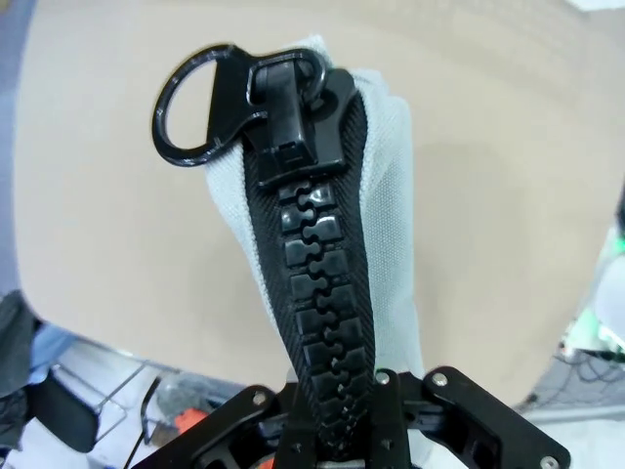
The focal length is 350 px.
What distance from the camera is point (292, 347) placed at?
84mm

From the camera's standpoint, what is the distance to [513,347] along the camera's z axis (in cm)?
31.2

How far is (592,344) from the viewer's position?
1.499ft

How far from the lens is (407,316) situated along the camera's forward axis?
0.457ft

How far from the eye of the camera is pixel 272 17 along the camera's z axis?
22.0 cm

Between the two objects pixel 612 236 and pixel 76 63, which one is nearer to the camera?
pixel 76 63

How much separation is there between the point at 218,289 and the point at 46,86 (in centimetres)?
24.8

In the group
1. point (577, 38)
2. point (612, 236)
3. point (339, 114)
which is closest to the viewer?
point (339, 114)

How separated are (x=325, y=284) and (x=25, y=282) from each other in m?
0.39

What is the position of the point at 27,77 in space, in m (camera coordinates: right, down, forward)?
(-0.267, -0.152, 0.227)

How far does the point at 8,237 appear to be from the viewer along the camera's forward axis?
128.0 cm

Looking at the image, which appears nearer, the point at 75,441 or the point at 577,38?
the point at 577,38

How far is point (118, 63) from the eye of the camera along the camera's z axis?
229 millimetres

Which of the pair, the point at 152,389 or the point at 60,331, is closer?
the point at 60,331

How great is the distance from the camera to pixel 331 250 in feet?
0.26

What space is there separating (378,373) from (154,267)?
0.796ft

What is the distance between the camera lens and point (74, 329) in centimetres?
31.4

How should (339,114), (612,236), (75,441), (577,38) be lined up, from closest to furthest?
(339,114), (577,38), (612,236), (75,441)

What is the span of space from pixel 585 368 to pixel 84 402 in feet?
7.80

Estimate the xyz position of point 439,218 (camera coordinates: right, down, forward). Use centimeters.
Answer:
(10.0, -1.7, 26.9)

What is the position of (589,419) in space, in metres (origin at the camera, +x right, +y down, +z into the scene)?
(1.627, 1.058, 1.432)

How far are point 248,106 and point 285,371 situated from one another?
0.28m

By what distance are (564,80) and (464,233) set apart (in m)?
0.17
